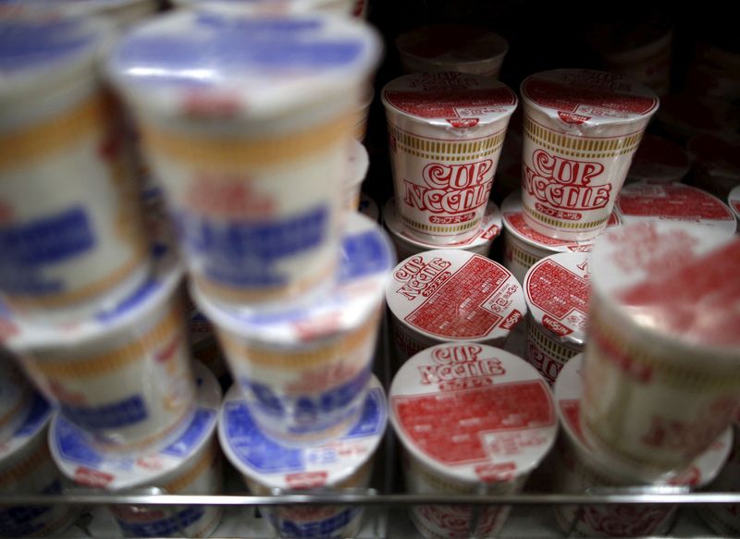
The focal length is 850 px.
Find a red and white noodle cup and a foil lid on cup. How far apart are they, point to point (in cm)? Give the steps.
Red and white noodle cup: pixel (579, 147), depth ~ 51.3 cm
Foil lid on cup: pixel (136, 466), depth ~ 42.6 cm
Gap across the image ~ 29.8 cm
Depth gap = 51.3 - 42.6 = 8.7 cm
Distance = sqrt(gap across the image**2 + depth gap**2) = sqrt(29.8**2 + 8.7**2) = 31.0 cm
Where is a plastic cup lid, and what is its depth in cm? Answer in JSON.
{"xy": [241, 60], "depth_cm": 33.2}
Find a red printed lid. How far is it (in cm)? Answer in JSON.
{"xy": [575, 435], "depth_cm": 43.5}
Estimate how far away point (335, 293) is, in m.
0.385
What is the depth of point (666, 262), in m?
0.393
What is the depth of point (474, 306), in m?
0.526
